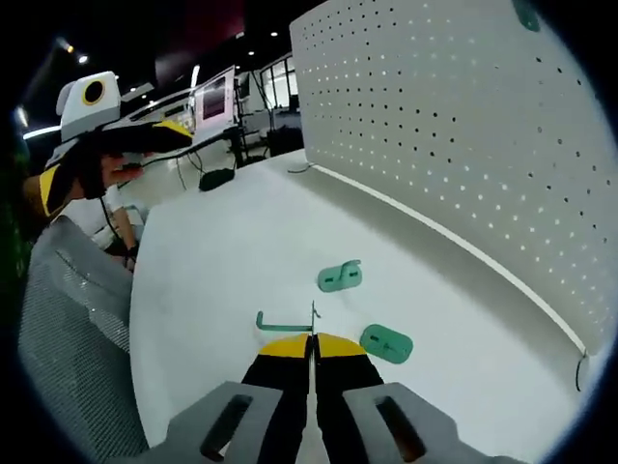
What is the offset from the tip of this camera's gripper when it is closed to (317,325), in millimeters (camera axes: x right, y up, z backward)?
(-7, -21, -42)

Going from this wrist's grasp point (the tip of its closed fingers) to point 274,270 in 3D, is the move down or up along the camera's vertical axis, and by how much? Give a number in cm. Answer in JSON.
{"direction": "up", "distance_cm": 2.0}

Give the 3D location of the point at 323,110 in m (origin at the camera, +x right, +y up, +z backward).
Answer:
(0.022, 0.248, -0.338)

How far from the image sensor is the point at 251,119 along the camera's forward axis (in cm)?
400.9

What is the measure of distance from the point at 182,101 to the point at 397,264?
711.1 cm

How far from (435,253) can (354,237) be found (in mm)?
106

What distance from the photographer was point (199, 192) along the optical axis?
0.45 metres

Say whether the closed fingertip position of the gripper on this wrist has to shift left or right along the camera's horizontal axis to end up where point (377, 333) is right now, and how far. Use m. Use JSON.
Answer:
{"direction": "right", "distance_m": 0.042}

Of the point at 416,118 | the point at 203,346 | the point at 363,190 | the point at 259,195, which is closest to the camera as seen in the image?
the point at 203,346

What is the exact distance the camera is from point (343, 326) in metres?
0.17

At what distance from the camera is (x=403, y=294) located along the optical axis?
0.18 m

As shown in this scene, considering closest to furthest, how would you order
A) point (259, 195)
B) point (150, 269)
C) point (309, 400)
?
point (309, 400)
point (150, 269)
point (259, 195)

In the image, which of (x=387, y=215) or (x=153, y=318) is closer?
(x=153, y=318)

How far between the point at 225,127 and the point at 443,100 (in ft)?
2.25

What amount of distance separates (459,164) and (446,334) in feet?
0.61

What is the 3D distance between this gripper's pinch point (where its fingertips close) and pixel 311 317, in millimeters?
53

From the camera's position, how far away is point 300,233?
27.5cm

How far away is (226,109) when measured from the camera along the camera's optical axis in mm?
593

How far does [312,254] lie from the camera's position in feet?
0.79

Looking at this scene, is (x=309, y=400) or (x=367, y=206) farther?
(x=367, y=206)

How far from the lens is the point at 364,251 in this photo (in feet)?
0.77

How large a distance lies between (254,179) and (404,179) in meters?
0.34

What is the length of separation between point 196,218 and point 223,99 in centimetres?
55.1

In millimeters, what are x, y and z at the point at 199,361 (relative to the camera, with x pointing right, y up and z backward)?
(-104, -113, -143)

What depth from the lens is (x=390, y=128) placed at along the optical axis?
0.24 m

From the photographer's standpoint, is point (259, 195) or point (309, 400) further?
point (259, 195)

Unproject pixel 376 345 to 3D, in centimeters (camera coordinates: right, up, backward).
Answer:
(5.1, -8.5, -14.3)
